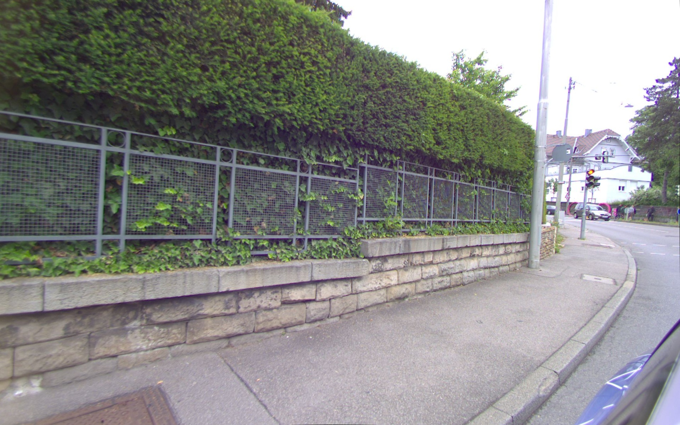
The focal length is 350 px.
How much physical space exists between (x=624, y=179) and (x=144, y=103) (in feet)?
213

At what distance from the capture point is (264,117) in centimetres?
345

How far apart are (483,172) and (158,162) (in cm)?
594

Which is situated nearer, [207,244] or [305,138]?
[207,244]

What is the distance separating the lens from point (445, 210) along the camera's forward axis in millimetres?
5946

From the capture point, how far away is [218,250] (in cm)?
317

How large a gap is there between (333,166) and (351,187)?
0.35 metres

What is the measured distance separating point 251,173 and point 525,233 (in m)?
6.83

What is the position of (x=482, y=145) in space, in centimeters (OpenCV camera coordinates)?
(263, -108, 629)

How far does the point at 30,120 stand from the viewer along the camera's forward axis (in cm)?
247

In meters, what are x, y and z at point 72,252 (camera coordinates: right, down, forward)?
(-1.91, 0.31, 2.56)

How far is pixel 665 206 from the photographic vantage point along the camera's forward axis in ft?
127

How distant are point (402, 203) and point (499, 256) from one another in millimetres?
3210

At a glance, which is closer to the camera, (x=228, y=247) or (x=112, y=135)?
(x=112, y=135)

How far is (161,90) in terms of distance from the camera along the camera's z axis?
9.03 ft

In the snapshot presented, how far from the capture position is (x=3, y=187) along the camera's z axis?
2377mm

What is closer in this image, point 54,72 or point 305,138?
point 54,72

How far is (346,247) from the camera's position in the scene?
4062mm

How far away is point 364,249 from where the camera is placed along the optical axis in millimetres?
4176

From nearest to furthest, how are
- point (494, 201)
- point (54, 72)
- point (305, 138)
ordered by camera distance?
point (54, 72) < point (305, 138) < point (494, 201)

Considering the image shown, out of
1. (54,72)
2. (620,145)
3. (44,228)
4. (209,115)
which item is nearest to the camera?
(54,72)

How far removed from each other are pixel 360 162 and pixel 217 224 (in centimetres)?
184

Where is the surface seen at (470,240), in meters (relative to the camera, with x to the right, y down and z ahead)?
(2.30, 0.53, 6.01)
